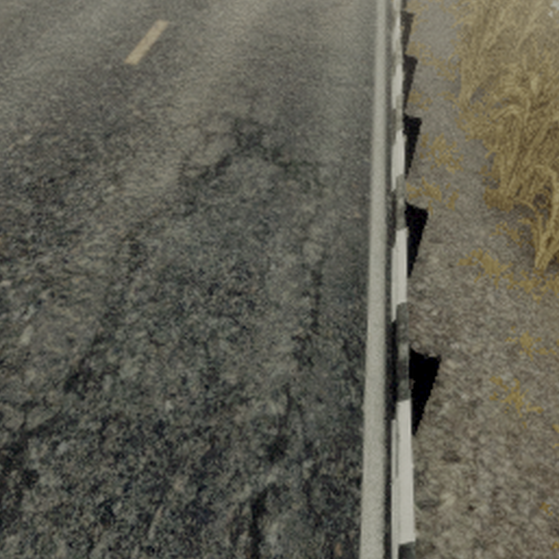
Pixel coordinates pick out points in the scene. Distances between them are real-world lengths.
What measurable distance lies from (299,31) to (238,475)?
28.4 feet

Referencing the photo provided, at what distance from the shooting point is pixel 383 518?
5.20 m

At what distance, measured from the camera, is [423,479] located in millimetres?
5604

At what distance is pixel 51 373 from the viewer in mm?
5706

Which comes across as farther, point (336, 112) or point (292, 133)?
point (336, 112)

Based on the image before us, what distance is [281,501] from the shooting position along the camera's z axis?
517cm

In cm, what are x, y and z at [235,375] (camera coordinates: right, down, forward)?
(-32, 74, 593)

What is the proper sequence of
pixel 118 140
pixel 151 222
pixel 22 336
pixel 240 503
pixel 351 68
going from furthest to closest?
pixel 351 68 → pixel 118 140 → pixel 151 222 → pixel 22 336 → pixel 240 503

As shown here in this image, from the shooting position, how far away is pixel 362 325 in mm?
6591

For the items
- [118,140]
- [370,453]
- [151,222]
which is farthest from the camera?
[118,140]

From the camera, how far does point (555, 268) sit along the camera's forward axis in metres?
7.86

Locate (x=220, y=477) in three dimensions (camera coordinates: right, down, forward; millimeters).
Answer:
(-379, 1347, 5238)

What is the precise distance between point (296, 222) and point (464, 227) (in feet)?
7.10

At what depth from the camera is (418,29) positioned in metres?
13.3

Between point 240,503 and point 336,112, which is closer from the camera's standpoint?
point 240,503

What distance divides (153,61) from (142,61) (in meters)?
0.15

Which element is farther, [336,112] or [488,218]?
[336,112]

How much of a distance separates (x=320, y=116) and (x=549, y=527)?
603cm

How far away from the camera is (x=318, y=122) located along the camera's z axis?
9.37 metres

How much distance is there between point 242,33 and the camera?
1124 centimetres

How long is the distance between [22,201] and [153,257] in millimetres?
1519

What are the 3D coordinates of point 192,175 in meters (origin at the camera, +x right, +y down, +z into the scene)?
(-0.96, -1.22, 7.95)

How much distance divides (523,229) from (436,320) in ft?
7.49
